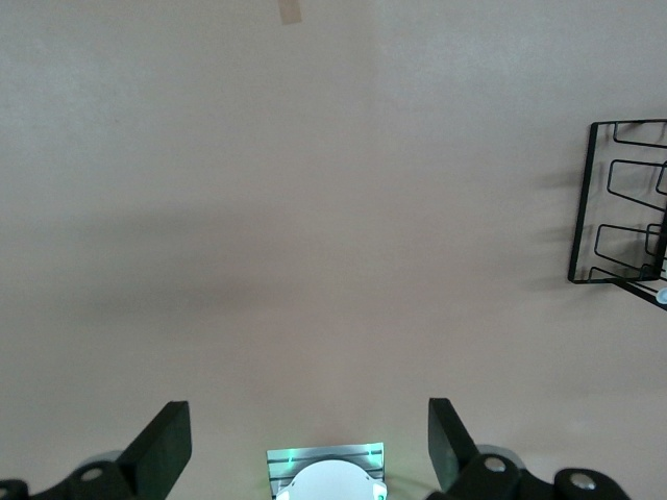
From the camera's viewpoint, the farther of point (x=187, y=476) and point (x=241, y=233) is point (x=187, y=476).
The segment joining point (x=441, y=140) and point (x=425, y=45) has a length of 11.6 cm.
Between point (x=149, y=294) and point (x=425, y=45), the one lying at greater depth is point (x=149, y=294).
